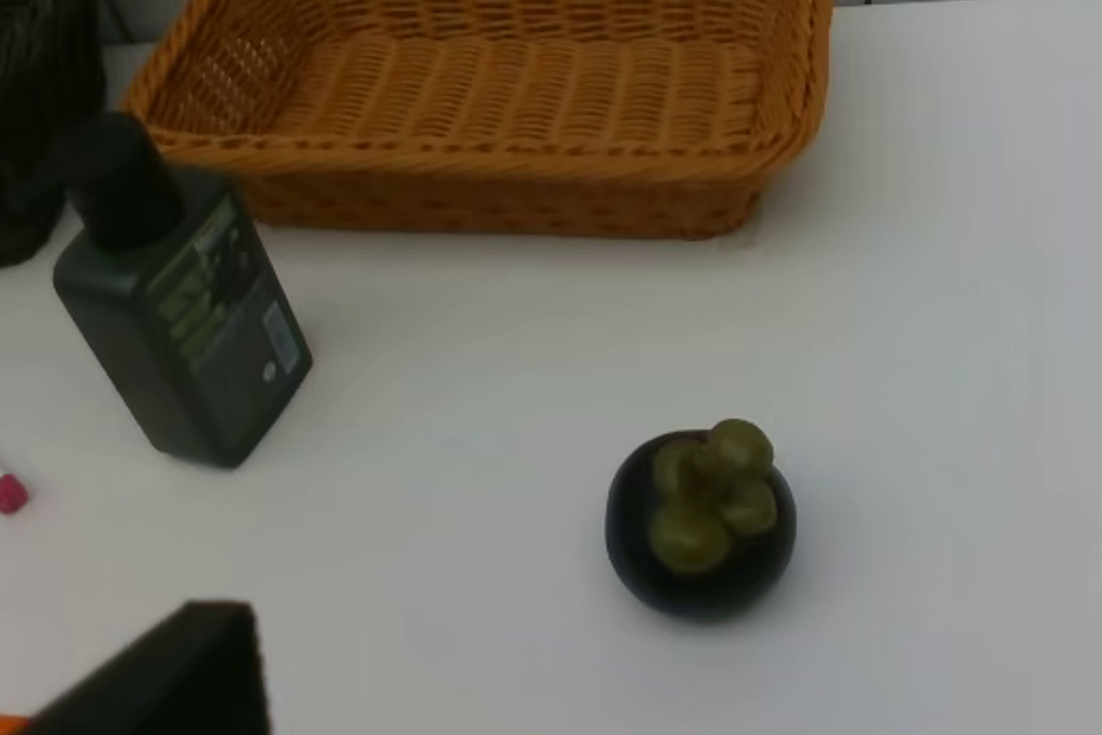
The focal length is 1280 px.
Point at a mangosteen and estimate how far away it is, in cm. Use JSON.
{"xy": [699, 520], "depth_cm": 40.4}
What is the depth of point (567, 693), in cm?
42.0
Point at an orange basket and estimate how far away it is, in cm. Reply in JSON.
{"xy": [487, 65], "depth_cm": 67.9}
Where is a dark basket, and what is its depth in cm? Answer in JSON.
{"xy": [41, 22], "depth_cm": 59.8}
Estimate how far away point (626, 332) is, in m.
0.53
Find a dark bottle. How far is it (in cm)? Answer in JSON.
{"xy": [182, 306], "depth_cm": 44.2}
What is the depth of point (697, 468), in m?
0.40
